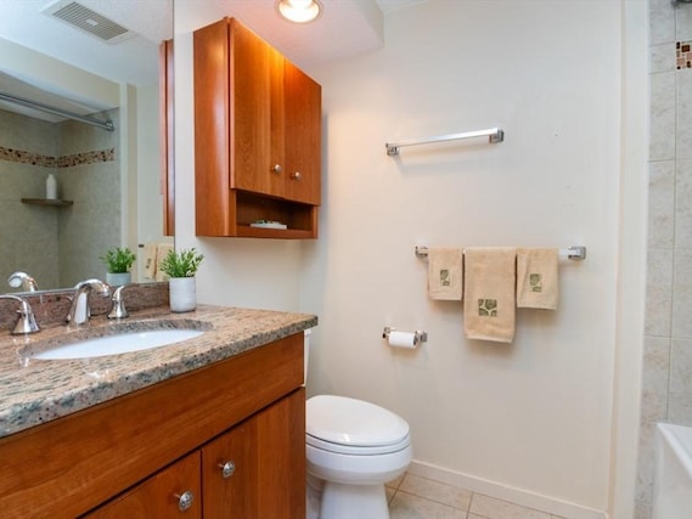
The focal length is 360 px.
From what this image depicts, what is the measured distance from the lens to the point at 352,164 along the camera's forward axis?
1.88 meters

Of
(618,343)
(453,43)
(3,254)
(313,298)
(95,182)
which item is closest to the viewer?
(3,254)

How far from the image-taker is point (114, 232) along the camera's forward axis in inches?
45.1

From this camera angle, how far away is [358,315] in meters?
1.89

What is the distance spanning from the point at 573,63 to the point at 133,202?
1758 mm

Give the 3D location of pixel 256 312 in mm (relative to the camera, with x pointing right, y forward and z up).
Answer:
(-291, 1145, -173)

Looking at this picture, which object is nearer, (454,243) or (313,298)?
(454,243)

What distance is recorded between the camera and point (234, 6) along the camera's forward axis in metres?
1.49

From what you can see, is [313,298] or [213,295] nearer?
[213,295]

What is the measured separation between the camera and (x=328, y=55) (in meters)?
1.88

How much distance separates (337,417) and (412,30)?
1.79 m

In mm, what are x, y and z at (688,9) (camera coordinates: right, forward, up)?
(1150, 1254, 842)

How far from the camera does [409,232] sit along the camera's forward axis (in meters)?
1.75

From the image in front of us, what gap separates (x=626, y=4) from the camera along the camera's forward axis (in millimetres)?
1342

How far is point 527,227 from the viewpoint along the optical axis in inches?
60.6

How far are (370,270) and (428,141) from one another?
2.22 feet

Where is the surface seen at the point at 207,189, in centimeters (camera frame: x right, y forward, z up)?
(-51, 129, 26)

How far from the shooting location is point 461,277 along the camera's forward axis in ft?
5.18

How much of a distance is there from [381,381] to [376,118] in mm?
1337

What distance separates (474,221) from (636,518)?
1235mm

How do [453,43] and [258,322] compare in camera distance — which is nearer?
[258,322]

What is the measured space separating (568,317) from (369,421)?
902 millimetres

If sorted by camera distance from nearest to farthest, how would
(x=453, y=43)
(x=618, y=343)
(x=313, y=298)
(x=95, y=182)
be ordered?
(x=95, y=182)
(x=618, y=343)
(x=453, y=43)
(x=313, y=298)
